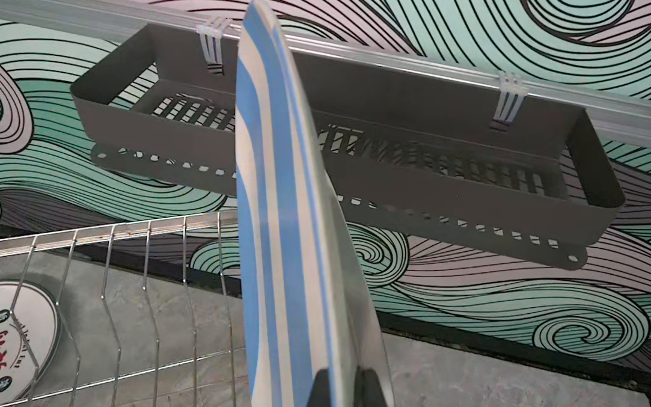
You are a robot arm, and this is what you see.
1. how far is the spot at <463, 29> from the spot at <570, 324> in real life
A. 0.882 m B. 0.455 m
B. 0.455 m
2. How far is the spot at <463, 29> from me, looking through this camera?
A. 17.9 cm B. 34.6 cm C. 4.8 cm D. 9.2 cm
B. 34.6 cm
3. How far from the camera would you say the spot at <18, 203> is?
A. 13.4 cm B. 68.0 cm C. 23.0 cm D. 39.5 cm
B. 68.0 cm
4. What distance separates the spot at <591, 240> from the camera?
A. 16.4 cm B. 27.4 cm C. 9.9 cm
B. 27.4 cm
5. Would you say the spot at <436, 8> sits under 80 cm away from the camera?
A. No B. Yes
B. Yes
